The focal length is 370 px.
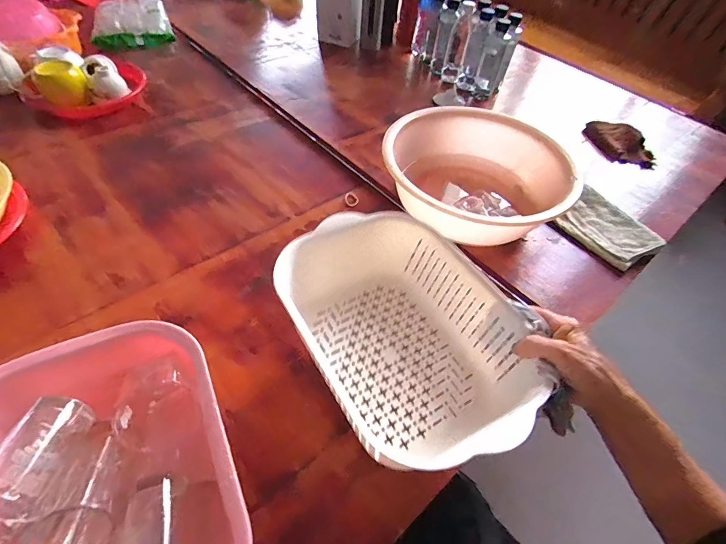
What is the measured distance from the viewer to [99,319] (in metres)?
0.53

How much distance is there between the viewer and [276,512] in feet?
1.29

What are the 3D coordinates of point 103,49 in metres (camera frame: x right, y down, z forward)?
(-0.720, -0.618, 1.032)

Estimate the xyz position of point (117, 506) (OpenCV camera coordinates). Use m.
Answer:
(-0.209, 0.200, 0.317)

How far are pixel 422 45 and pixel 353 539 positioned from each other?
1171mm

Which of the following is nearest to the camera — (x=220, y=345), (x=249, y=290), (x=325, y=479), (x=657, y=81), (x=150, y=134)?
(x=325, y=479)

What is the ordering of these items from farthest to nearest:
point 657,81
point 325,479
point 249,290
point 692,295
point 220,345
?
point 657,81 > point 692,295 > point 249,290 > point 220,345 > point 325,479

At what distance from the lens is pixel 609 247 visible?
0.64m

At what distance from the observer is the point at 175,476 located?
0.36m

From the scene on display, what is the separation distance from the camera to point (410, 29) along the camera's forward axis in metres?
1.20

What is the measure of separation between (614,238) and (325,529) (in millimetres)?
640

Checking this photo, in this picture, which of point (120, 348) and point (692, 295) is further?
point (692, 295)

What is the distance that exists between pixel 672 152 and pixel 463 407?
88.6 cm

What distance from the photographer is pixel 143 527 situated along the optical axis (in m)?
0.32

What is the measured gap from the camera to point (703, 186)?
2.734 ft

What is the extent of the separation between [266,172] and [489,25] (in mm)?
652

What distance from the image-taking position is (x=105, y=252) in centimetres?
59.7

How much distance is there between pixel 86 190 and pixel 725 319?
191.6cm

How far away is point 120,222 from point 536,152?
0.75 m

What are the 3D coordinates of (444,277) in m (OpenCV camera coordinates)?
(0.106, 0.007, 0.484)

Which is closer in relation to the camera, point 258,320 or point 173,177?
point 258,320

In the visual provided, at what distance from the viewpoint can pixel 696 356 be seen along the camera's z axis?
1.40 meters

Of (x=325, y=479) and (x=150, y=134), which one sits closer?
(x=325, y=479)
